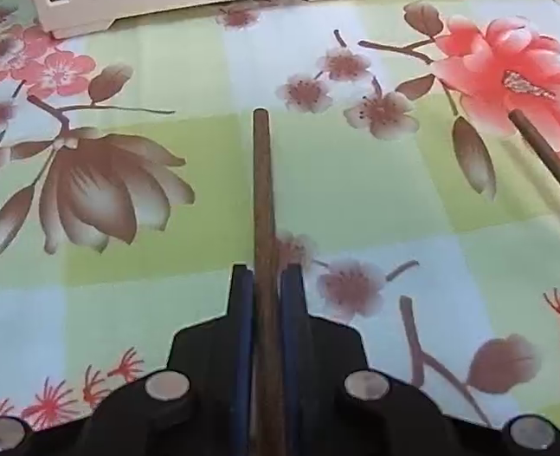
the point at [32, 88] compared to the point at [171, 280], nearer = The point at [171, 280]
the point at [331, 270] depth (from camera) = 147 millimetres
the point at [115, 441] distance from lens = 71 millimetres
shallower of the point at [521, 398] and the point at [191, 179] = The point at [521, 398]
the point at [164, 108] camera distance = 177 millimetres
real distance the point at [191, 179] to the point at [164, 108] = 32 millimetres
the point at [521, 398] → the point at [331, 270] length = 64 millimetres
